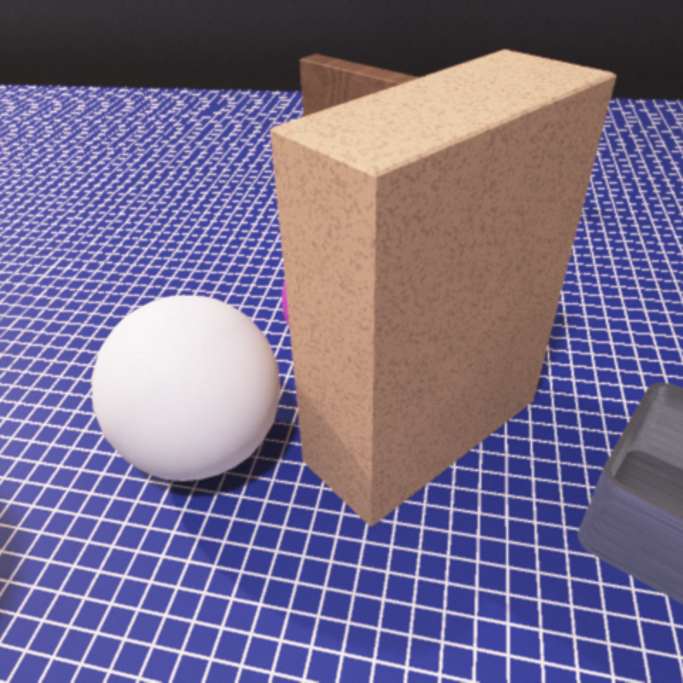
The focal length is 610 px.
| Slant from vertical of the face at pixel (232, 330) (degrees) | 53° |
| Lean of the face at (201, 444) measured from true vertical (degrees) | 7° |
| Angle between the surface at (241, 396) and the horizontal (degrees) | 64° |
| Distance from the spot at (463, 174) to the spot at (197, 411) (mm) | 105 millimeters |
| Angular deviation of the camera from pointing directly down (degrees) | 50° |
